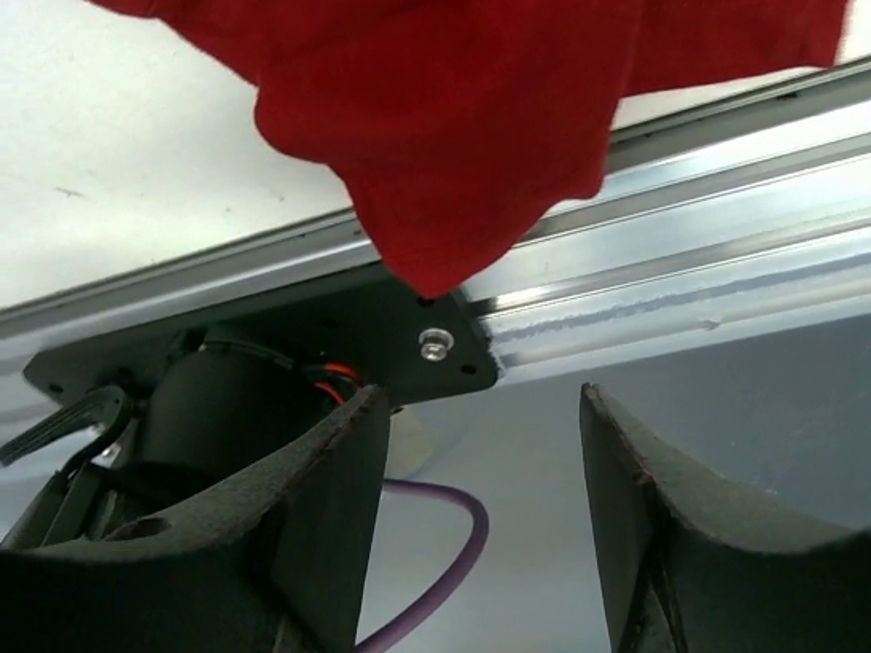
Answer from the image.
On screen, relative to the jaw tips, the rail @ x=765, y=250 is higher.
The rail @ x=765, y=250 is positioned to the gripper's right.
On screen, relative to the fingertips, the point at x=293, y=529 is lower.
